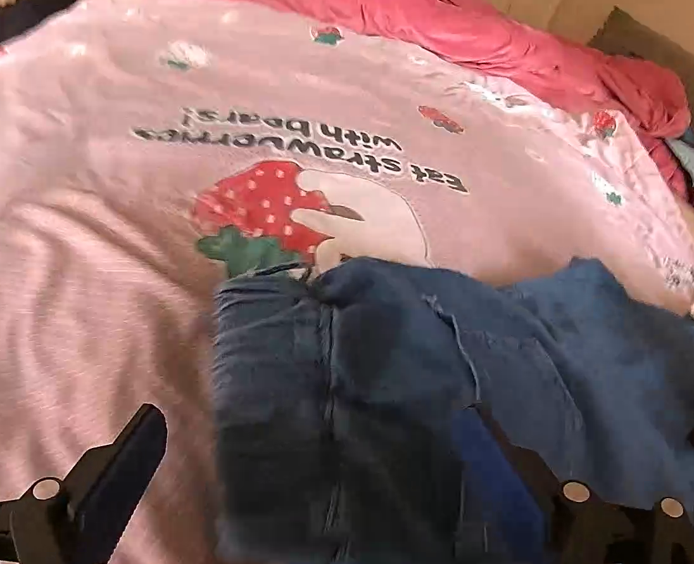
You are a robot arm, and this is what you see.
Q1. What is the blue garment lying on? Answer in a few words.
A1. A pink printed blanket

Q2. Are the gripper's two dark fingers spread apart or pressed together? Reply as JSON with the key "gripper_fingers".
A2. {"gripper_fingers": "spread apart"}

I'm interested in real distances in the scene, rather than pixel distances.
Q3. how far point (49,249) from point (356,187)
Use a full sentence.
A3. Between point (49,249) and point (356,187), the distance is 20.6 cm.

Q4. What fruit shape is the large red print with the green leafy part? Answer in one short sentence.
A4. It is shaped like a strawberry.

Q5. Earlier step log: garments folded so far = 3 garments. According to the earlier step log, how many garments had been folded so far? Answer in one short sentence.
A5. The log says 3 garments had been folded.

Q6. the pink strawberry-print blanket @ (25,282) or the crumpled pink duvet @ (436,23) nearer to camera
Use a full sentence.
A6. Of the pink strawberry-print blanket @ (25,282) and the crumpled pink duvet @ (436,23), the shallower in depth is the pink strawberry-print blanket.

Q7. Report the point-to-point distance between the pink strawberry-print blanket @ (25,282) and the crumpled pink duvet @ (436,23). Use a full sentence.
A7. distance from the pink strawberry-print blanket @ (25,282) to the crumpled pink duvet @ (436,23) is roughly 86.9 cm

